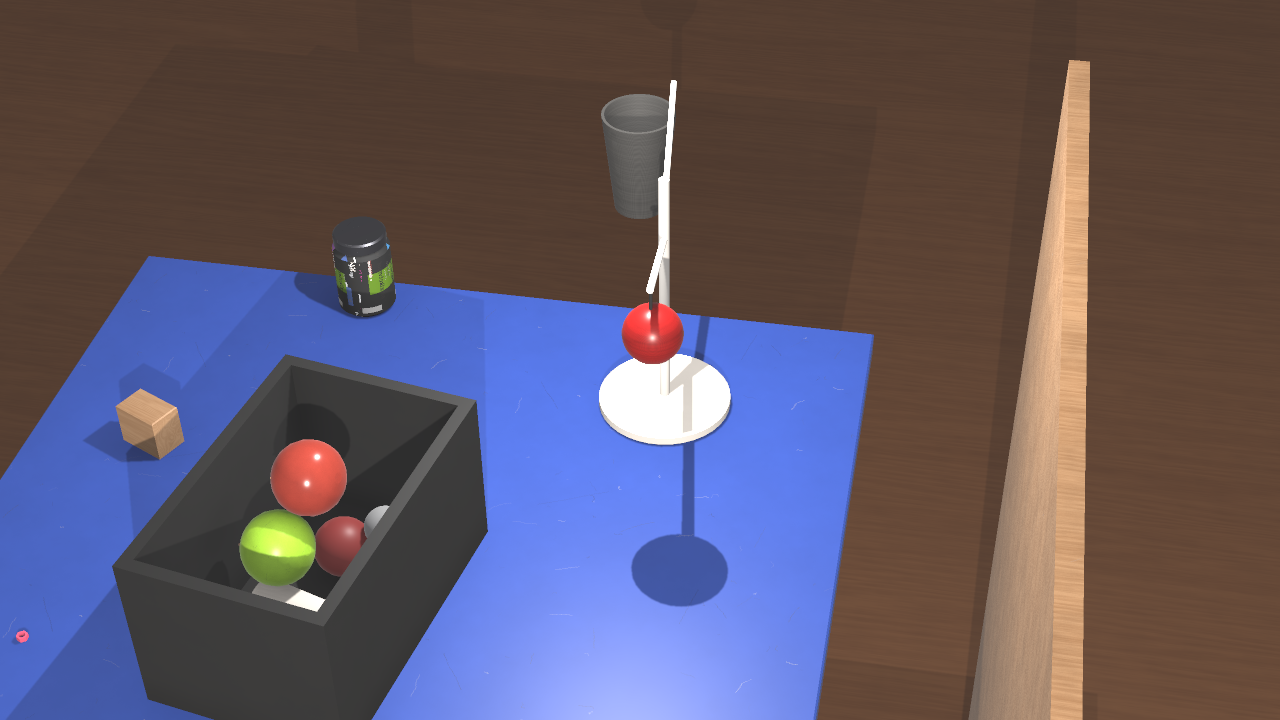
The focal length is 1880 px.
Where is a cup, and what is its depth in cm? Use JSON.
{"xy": [636, 151], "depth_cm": 190.5}
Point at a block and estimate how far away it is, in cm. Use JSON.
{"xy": [150, 423], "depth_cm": 190.5}
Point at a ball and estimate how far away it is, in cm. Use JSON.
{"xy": [652, 333], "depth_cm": 168.4}
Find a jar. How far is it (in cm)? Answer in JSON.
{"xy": [363, 266], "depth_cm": 206.4}
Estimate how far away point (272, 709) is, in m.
1.624
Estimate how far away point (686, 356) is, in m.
2.033
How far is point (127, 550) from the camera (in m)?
1.593
